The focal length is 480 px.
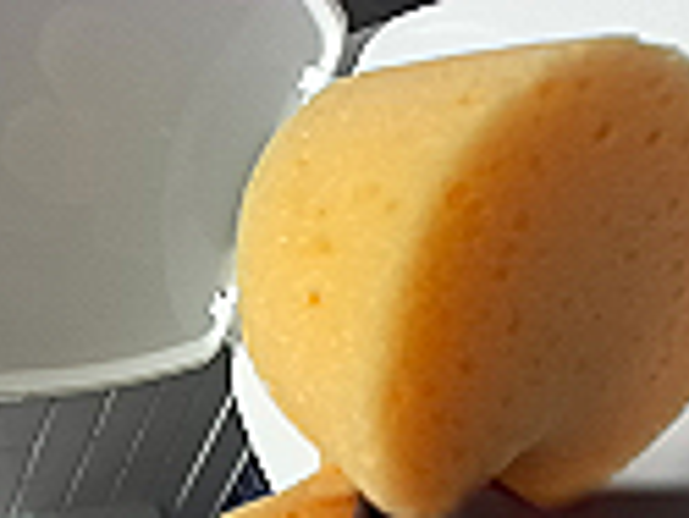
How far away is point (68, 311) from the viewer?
1.125 feet

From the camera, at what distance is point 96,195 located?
327 millimetres

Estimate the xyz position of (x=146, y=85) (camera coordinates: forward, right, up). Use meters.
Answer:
(0.319, -0.133, 0.117)

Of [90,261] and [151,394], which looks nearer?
[90,261]

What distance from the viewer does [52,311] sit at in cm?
33.6

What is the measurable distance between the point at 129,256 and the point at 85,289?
39mm

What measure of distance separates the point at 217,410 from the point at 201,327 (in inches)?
25.68

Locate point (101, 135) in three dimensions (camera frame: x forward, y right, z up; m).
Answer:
(0.315, -0.162, 0.083)

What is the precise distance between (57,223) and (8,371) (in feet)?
0.376

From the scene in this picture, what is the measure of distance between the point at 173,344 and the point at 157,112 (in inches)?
7.34

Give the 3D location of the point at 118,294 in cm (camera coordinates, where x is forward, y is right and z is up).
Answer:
(36.0, -17.2, -2.7)

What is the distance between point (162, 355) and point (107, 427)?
1.839ft

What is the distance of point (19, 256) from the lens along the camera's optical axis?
0.312m

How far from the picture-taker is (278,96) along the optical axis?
36.4 centimetres

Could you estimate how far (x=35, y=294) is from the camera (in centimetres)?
32.6

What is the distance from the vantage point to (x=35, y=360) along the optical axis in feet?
1.115

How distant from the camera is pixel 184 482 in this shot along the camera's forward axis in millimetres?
1004

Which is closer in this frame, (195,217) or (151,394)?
(195,217)

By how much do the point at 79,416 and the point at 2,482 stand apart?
0.144 meters

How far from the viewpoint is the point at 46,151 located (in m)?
0.301
